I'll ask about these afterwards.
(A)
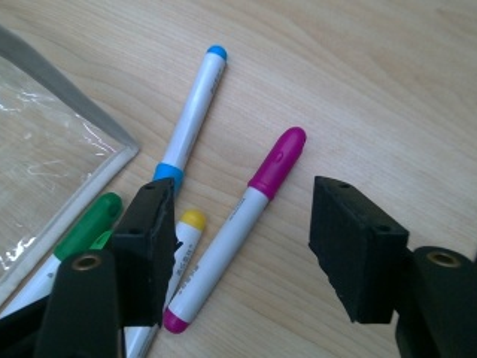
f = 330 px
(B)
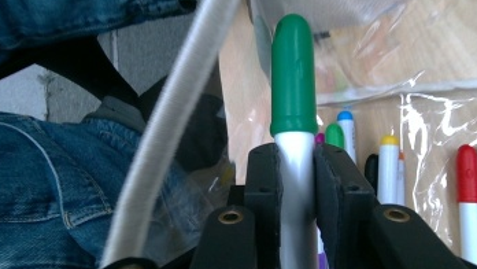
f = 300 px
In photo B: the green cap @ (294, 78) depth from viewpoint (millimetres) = 111
